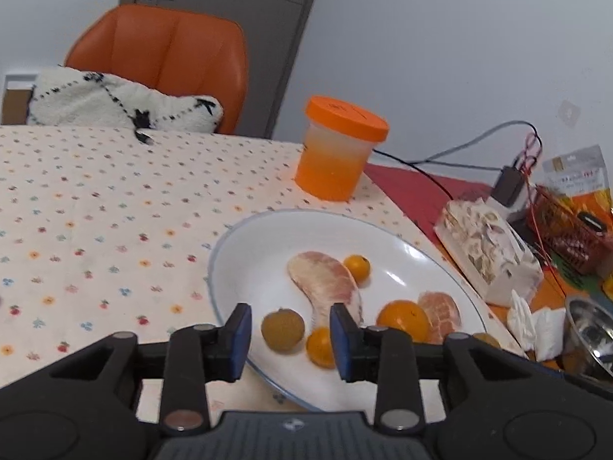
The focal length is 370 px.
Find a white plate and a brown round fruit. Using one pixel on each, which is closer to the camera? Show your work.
White plate: at (247, 251), depth ~ 26.4 cm
Brown round fruit: at (282, 330), depth ~ 21.3 cm
Comparison: 21.3 < 26.4
Closer: brown round fruit
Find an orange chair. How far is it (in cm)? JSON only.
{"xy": [167, 52], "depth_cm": 81.5}
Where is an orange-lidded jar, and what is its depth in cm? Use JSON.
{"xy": [341, 146], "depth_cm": 40.5}
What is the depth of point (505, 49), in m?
0.766
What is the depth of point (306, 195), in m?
0.434
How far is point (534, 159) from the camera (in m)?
0.565
